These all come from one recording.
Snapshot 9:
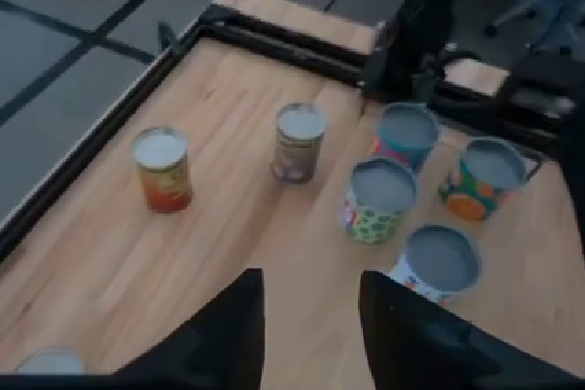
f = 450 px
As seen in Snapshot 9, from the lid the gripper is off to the left.
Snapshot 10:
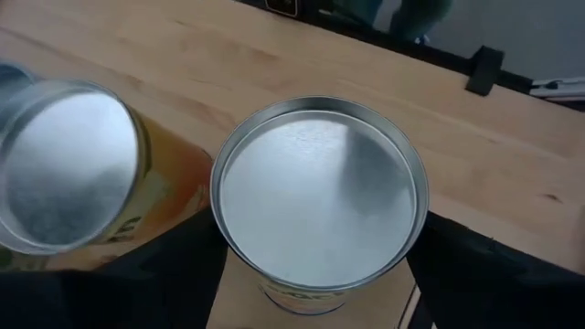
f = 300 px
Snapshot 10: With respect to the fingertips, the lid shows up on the left side of the frame.
